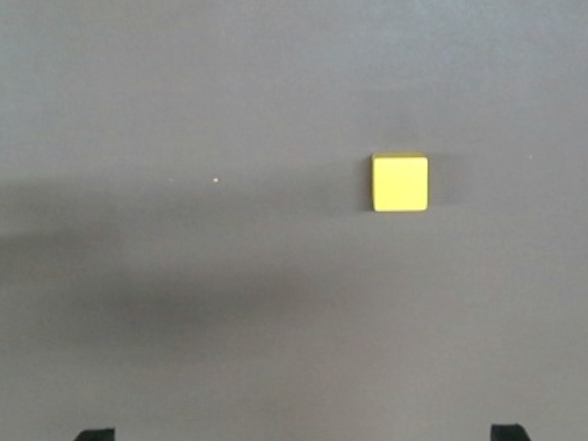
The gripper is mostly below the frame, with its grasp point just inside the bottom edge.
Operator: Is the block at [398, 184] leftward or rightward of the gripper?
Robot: Right, that's it.
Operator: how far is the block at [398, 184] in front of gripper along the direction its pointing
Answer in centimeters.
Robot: 43.1 centimeters forward.
